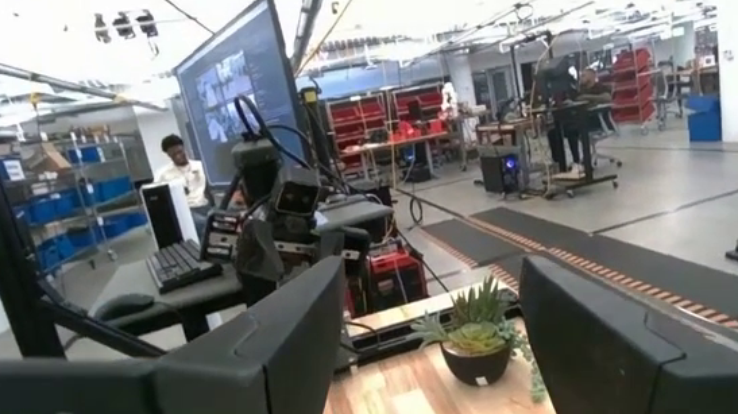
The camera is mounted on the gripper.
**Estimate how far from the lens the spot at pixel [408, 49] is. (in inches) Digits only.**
210.1

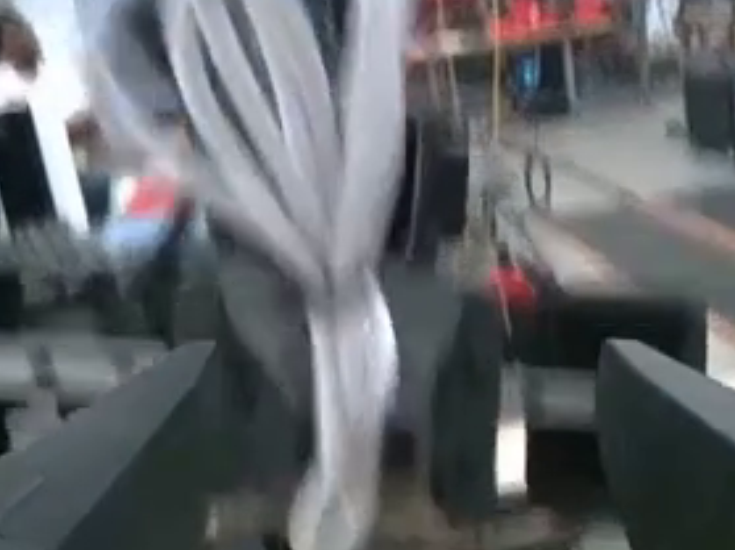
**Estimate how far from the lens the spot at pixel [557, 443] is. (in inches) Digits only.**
8.9

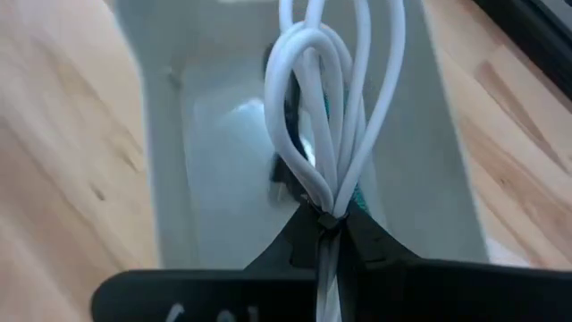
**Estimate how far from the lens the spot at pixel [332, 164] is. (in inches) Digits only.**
3.4

